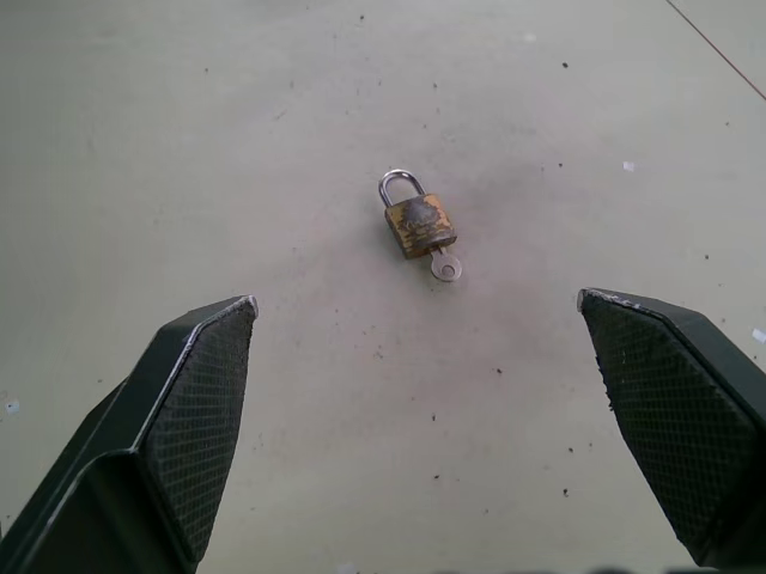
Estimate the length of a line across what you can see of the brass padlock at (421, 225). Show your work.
True size: about 2.4 cm
Opposite edges: (397, 238), (445, 213)
Apparent size = sqrt((445 - 397)^2 + (238 - 213)^2) = 54 px
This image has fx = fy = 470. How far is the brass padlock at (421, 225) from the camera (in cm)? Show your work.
Distance = focal length * true size / apparent size = 470 * 2.4 / 54 = 20.9 cm
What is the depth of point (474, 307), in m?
0.196
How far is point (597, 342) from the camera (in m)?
0.097
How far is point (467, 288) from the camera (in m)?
0.200
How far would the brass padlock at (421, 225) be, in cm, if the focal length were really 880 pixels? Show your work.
Distance = focal length * true size / apparent size = 880 * 2.4 / 54 = 39.1 cm
